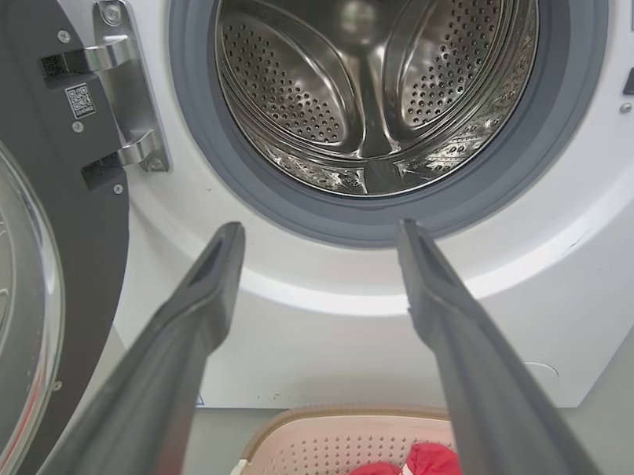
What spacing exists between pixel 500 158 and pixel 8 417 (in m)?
0.418

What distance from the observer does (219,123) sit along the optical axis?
0.336 m

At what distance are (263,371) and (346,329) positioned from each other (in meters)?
0.137

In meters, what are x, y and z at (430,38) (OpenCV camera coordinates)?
(0.191, -0.336, 0.626)

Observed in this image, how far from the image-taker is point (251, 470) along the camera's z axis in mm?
406

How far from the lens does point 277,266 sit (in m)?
0.430

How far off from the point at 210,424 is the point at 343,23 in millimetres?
655

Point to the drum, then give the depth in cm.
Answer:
[371, 86], 67.4 cm

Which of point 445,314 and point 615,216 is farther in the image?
point 615,216

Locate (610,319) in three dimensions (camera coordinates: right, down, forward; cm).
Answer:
(33.5, 9.5, 43.4)

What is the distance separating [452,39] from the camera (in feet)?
2.061

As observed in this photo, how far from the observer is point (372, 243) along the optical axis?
40.5 cm

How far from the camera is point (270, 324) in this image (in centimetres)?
45.9

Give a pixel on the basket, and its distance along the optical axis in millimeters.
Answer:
(332, 440), 465 millimeters

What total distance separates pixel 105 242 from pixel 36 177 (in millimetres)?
73

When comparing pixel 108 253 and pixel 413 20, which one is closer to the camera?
pixel 108 253

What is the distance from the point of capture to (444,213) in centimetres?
37.9

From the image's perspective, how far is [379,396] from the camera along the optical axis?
546 millimetres
